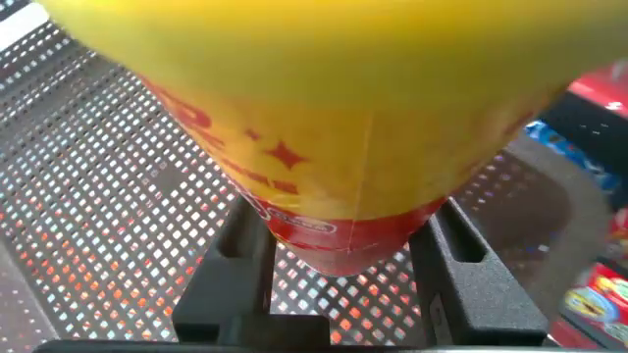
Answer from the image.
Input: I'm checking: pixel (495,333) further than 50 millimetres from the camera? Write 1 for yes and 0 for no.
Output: 1
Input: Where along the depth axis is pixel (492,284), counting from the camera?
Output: Roughly 7.3 centimetres from the viewpoint.
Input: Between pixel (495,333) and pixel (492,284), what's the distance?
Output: roughly 1.1 centimetres
